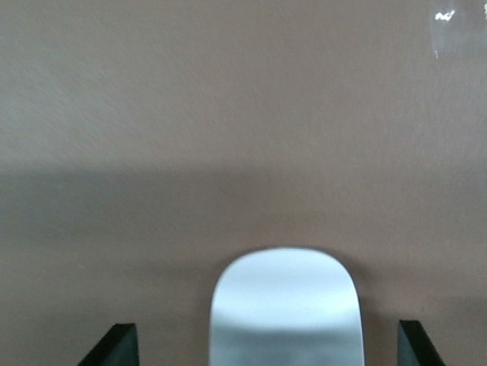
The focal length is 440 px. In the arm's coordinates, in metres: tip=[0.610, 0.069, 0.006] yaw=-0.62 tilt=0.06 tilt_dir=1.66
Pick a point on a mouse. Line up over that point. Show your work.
Mouse: pixel (288, 339)
Spot straight below the gripper: (273, 316)
Error right in the image ≈ 0.006 m
Error up in the image ≈ -0.009 m
Image right, in the arm's axes = (cos(yaw), sin(yaw)) = (cos(-0.62), sin(-0.62)) = (0.814, -0.581)
Image up, in the arm's axes = (-sin(yaw), cos(yaw)) = (0.581, 0.814)
Move = error right × image right + error up × image up = 0.006 × (0.814, -0.581) + (-0.009) × (0.581, 0.814) = (0.000, -0.011) m
New position = tip + move = (0.610, 0.069) + (0.000, -0.011) = (0.610, 0.058) m
Distance to move = √(0.000² + (-0.011)²) = 0.011 m
Lined up to begin with (within 0.02 m)? 0.011 < 0.02, so yes
